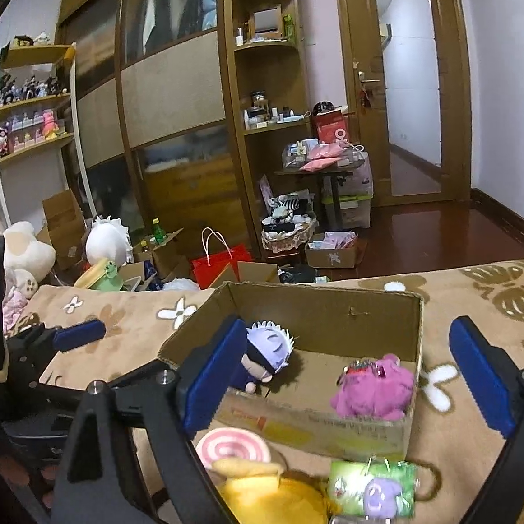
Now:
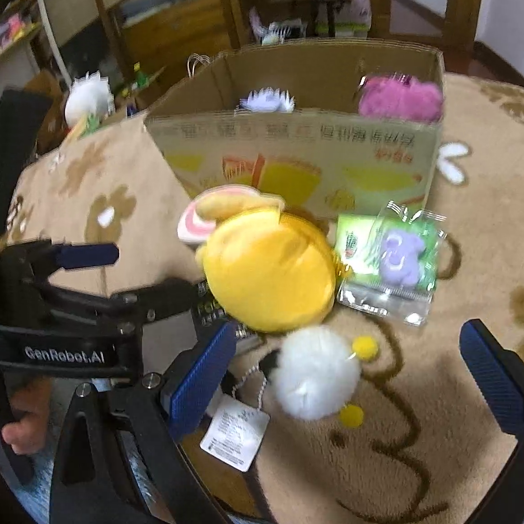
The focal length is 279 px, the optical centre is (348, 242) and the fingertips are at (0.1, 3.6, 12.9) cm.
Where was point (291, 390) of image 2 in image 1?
out of view
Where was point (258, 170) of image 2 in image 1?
[262, 423]
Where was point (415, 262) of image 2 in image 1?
[393, 502]
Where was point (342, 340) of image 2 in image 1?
out of view
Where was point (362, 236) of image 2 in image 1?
[350, 480]
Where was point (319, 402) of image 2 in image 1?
out of view
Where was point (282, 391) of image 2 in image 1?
out of view
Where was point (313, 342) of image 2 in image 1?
out of view
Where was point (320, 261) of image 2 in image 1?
[312, 509]
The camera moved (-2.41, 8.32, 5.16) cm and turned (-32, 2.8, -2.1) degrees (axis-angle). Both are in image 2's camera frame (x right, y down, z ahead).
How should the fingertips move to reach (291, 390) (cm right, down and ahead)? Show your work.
Same point in image 1: out of view, so can't triangulate
Depth ~ 14.4 cm
Right of the camera ~ -3.4 cm
Down from the camera ~ 8.6 cm
Offset = (right, down, depth) - fingertips = (-3.4, 8.6, 14.4) - (0.1, 3.6, 12.9) = (-3.5, 5.0, 1.5) cm
Between the fingers? no
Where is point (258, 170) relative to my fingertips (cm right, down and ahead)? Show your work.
Same point in image 1: (262, 423)
Lens distortion: too large to triangulate
Depth ~ 20.4 cm
Right of the camera ~ -7.0 cm
Down from the camera ~ -5.6 cm
Offset = (right, down, depth) - fingertips = (-7.0, -5.6, 20.4) - (0.1, 3.6, 12.9) = (-7.1, -9.2, 7.5) cm
Between the fingers? no
